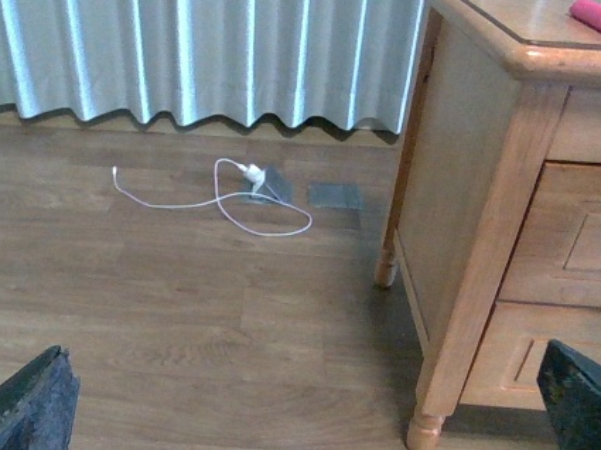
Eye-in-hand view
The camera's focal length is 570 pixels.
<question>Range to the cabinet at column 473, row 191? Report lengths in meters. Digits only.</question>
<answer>0.554</answer>
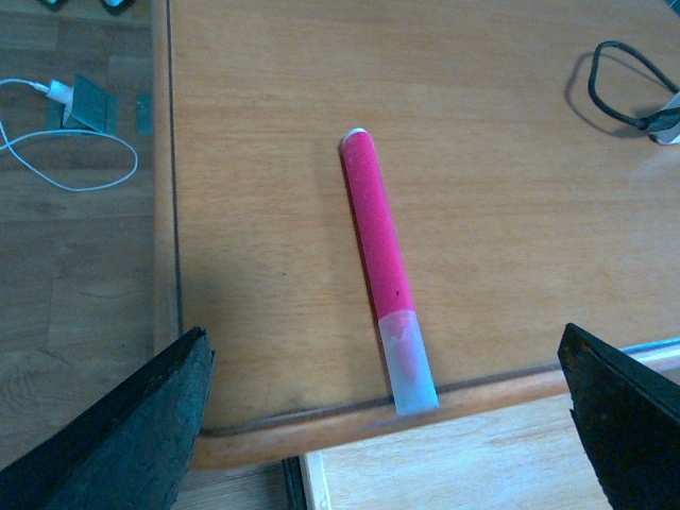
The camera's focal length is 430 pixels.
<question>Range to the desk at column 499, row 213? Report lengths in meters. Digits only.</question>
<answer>0.219</answer>
